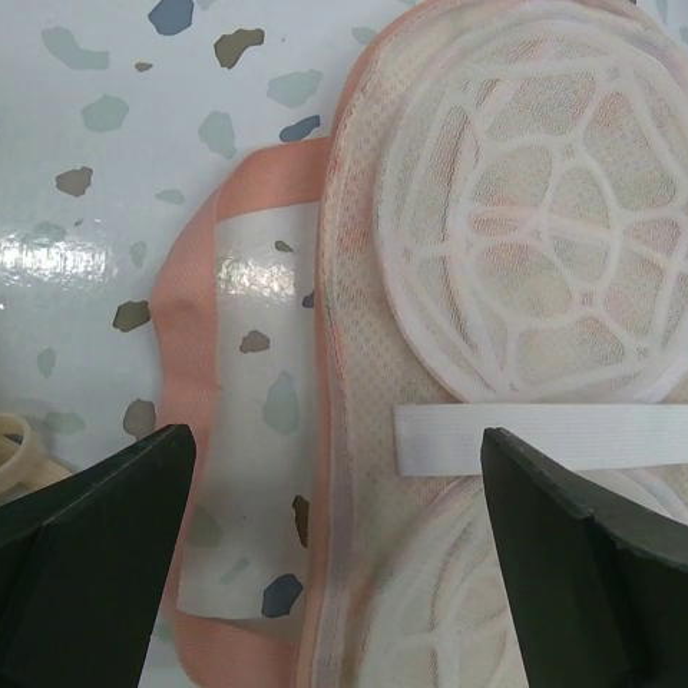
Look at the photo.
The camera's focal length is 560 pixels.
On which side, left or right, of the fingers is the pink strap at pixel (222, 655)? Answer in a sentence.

To center on the pink strap at pixel (222, 655), the arm must translate left.

